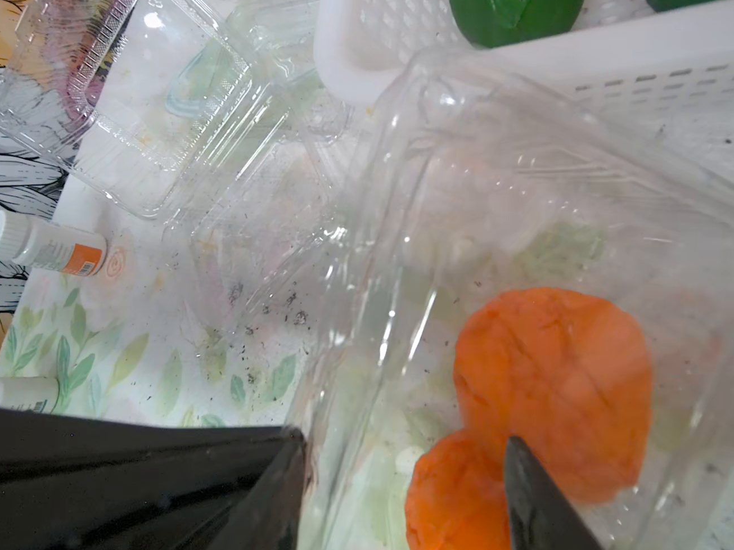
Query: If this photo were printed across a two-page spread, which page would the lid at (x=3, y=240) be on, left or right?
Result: left
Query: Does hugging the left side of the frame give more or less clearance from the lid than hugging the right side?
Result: less
